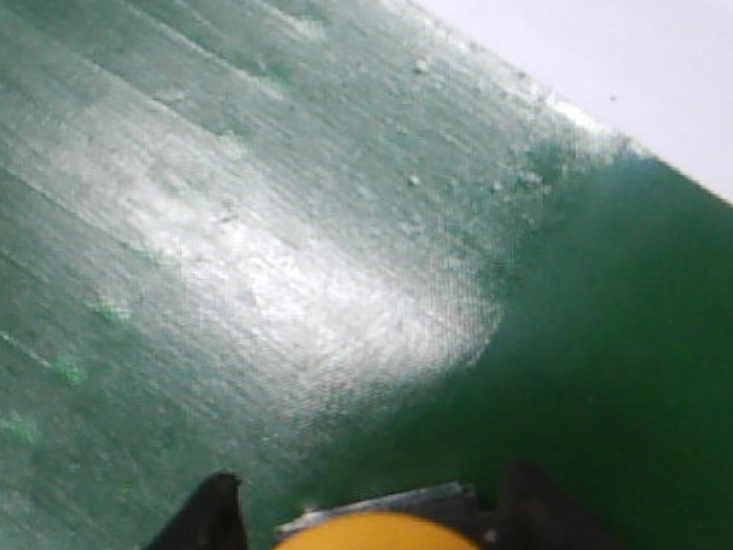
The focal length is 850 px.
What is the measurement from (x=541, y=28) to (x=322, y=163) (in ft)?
0.359

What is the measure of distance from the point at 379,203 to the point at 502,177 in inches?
1.00

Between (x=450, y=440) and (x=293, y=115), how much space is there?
0.244 ft

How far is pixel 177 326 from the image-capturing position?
175 mm

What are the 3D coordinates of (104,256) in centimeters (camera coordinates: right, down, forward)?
(-5.5, -0.4, 17.8)

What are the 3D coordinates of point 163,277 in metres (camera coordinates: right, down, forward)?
(-0.042, 0.001, 0.176)

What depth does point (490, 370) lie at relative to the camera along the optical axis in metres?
0.169

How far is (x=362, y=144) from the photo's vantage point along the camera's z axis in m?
0.177

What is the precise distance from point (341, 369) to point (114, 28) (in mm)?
88

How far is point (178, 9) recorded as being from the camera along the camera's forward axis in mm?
185

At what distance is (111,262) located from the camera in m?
0.178

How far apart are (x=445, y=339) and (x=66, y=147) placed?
0.090 metres

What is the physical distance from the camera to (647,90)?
0.817 ft

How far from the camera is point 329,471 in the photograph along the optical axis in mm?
168

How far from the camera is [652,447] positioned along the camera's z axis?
16.4cm

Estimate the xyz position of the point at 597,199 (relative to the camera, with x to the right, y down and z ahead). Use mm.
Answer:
(46, -15, 172)

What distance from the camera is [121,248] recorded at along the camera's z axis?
0.584 ft

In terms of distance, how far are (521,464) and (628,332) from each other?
60mm
